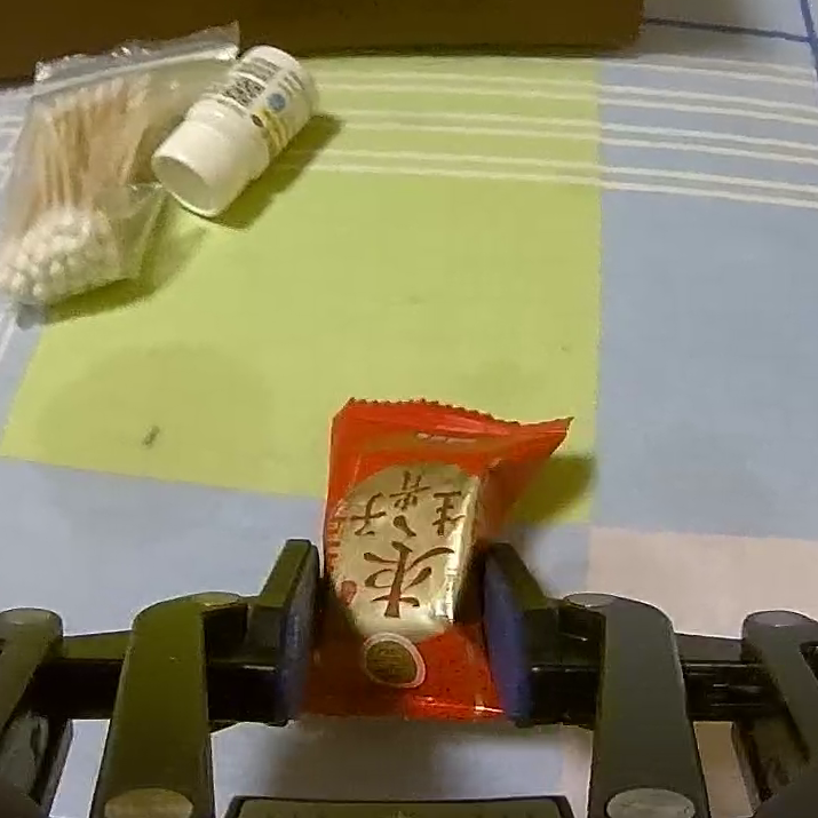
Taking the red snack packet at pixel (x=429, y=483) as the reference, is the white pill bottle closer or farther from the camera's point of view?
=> farther
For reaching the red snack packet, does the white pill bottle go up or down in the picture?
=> down
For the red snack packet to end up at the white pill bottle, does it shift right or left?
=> left
